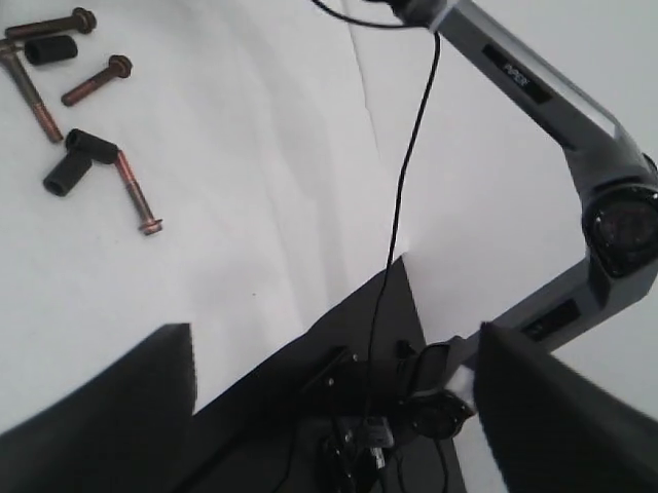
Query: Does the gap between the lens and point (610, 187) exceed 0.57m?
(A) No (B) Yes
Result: A
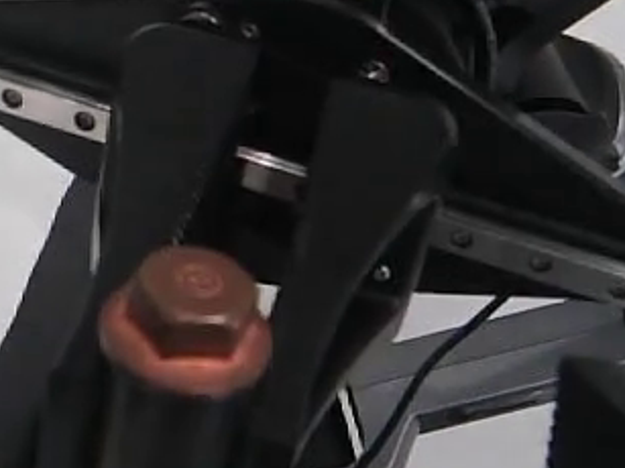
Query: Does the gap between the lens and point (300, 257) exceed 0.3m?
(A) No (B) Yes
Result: A
